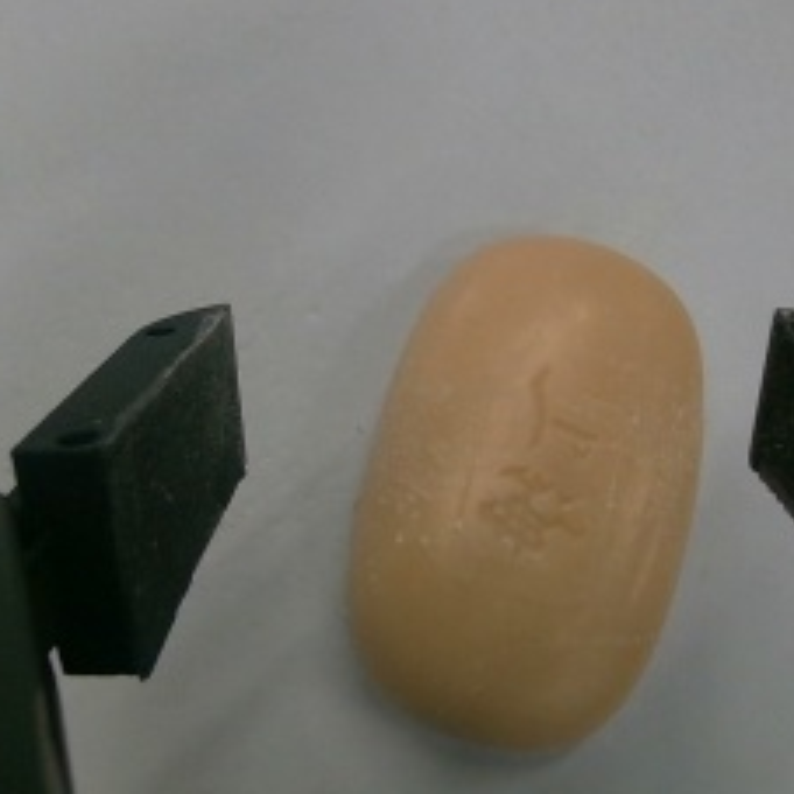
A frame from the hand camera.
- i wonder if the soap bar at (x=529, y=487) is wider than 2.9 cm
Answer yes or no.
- yes
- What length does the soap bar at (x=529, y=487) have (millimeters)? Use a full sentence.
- End to end, the soap bar at (x=529, y=487) spans about 91 mm.
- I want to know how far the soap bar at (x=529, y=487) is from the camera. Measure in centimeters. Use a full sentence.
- The distance between the lens and the soap bar at (x=529, y=487) is 12.6 cm.
